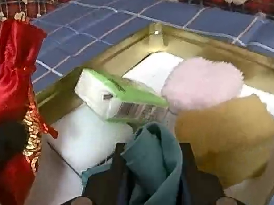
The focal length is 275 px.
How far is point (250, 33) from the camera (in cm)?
37.8
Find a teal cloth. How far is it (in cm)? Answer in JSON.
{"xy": [154, 166], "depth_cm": 9.7}
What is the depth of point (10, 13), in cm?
80.7
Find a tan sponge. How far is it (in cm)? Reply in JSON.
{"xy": [225, 130], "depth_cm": 16.5}
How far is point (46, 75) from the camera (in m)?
0.338
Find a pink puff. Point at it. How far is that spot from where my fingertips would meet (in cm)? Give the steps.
Where the fingertips would meet: pixel (152, 156), depth ~ 12.9 cm
Pink puff: pixel (202, 80), depth ~ 24.3 cm
Forward = object depth - fingertip depth = 24.3 - 12.9 = 11.4 cm
Right of the fingertips ~ 4.6 cm
Down from the fingertips ~ -3.6 cm
Total distance = sqrt(forward**2 + right**2 + down**2) = sqrt(11.4**2 + 4.6**2 + (-3.6)**2) = 12.8 cm
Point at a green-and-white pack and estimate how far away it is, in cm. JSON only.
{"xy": [118, 96], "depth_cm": 19.9}
